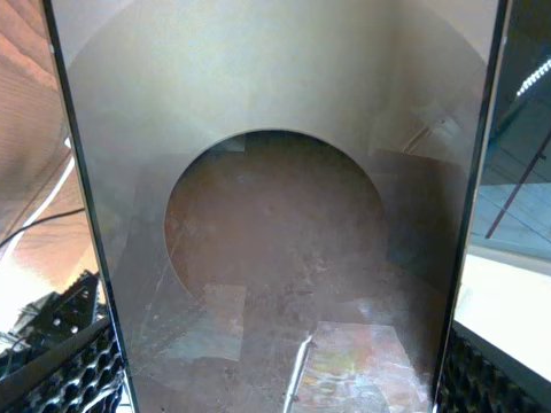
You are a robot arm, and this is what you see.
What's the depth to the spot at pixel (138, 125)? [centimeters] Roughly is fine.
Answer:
The distance from the camera to the spot at pixel (138, 125) is 7 centimeters.
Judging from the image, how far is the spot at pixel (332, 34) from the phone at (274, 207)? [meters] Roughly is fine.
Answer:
A string stretched from the spot at pixel (332, 34) to the phone at (274, 207) would measure 0.03 meters.
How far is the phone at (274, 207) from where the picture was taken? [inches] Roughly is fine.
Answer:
From where the picture was taken, the phone at (274, 207) is about 3 inches away.
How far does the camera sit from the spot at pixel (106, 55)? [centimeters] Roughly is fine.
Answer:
In this image, the depth of the spot at pixel (106, 55) is roughly 7 centimeters.
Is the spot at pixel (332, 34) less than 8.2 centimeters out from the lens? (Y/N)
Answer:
Y
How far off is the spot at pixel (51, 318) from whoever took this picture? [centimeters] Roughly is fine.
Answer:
The spot at pixel (51, 318) lies at roughly 42 centimeters from the camera.
